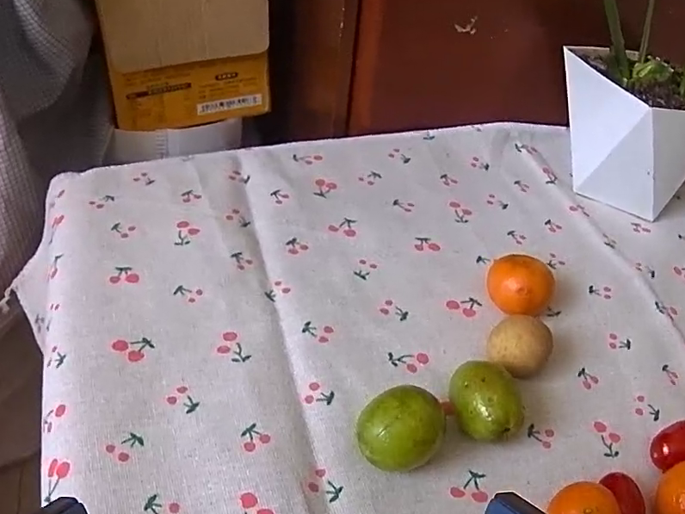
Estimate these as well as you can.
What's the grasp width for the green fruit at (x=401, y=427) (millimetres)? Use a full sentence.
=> The green fruit at (x=401, y=427) measures 33 mm across.
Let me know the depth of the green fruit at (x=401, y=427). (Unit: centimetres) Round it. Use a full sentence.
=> The range from the camera to the green fruit at (x=401, y=427) is 22 cm.
